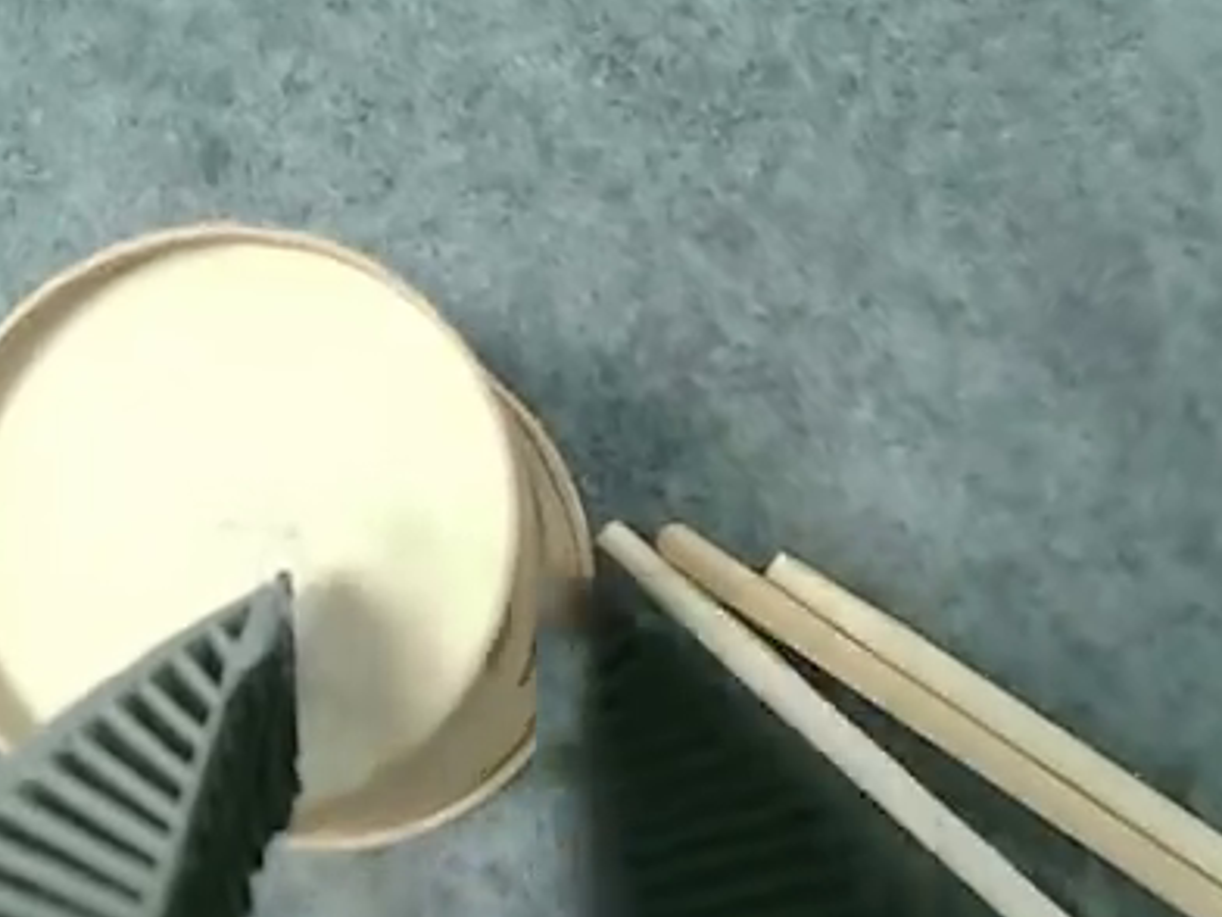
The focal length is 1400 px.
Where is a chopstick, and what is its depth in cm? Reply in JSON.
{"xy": [952, 706], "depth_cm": 18.6}
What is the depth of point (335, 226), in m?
0.204
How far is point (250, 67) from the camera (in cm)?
20.7
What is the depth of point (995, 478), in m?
0.194
